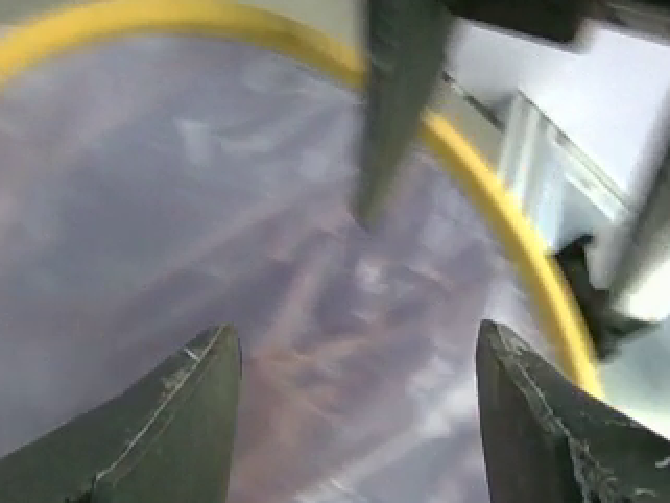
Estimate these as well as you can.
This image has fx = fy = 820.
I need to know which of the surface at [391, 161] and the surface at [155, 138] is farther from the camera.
the surface at [155, 138]
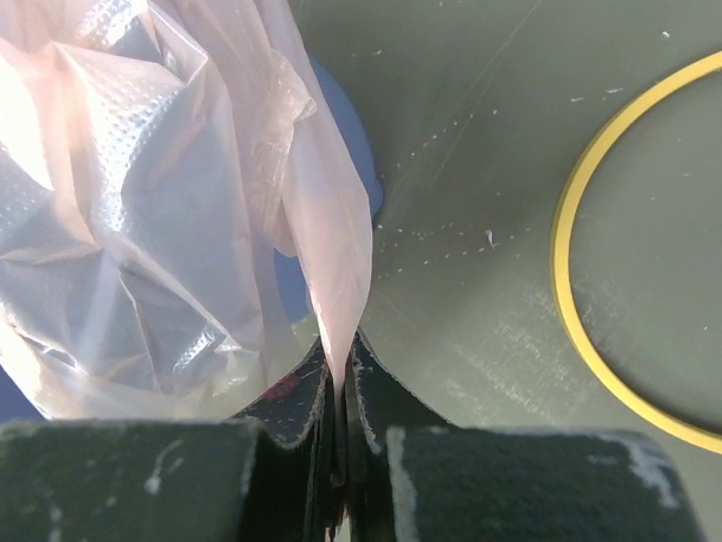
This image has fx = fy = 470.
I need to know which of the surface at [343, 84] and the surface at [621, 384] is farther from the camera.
the surface at [343, 84]
